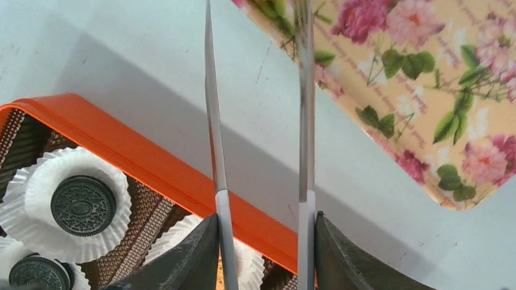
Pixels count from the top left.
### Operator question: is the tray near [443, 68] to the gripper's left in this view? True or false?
False.

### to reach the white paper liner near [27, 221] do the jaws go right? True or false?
False.

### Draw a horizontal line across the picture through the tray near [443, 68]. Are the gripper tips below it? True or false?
True.

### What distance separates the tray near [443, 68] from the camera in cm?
24.1 cm.

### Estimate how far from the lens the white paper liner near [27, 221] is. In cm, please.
26.2 cm.

